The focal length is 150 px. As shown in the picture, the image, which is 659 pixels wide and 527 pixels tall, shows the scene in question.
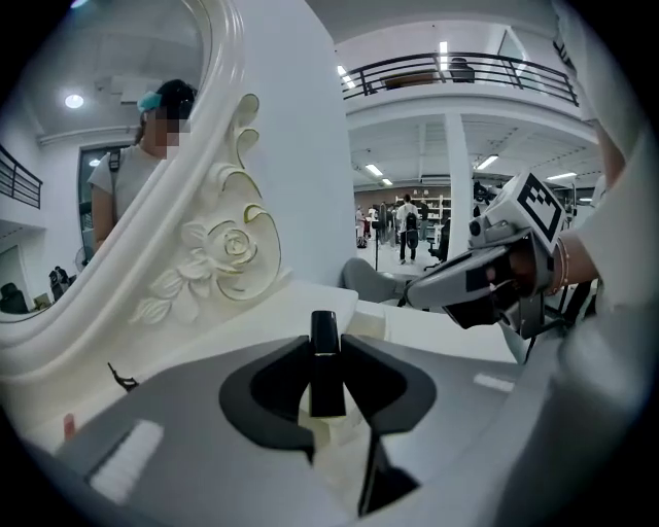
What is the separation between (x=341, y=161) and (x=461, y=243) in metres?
2.158

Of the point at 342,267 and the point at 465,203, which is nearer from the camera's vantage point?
the point at 342,267

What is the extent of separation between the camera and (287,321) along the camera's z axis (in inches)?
7.43

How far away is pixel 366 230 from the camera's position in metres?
3.878

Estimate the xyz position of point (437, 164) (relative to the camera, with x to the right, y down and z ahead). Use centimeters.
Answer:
(272.7, -238.2, 300.9)

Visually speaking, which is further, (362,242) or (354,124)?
(362,242)

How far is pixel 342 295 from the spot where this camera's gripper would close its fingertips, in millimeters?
133

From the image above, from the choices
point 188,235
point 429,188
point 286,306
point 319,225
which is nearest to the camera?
point 188,235

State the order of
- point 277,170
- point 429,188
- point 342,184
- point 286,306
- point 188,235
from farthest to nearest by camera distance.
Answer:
point 429,188 > point 342,184 > point 277,170 > point 286,306 > point 188,235

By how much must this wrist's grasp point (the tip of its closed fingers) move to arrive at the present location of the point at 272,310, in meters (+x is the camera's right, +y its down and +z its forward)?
(-0.088, 0.020, 0.104)

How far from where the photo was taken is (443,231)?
2.399m

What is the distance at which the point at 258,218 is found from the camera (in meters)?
0.215

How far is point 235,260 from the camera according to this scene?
0.171m

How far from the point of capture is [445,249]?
241.7cm

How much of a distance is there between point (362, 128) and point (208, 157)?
292.5 cm

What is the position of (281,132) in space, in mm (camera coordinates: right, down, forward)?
(-95, -268, 264)

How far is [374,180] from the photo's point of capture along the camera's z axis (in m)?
3.709

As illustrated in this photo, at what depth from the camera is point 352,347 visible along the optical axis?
8.6 cm

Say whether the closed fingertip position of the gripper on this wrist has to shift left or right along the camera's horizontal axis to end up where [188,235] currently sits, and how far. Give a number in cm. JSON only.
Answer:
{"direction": "left", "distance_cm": 15.9}

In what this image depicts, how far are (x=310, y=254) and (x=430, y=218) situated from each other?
14.434 feet

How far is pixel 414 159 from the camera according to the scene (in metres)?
3.074

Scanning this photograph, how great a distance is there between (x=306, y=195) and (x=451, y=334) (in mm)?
435

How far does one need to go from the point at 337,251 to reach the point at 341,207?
0.163 m

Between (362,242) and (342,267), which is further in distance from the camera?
(362,242)

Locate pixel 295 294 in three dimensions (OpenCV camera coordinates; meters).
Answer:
(-0.054, 0.059, 0.254)

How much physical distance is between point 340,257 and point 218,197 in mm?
443

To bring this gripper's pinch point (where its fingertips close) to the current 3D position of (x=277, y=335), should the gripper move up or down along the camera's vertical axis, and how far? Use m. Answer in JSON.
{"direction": "down", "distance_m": 0.033}
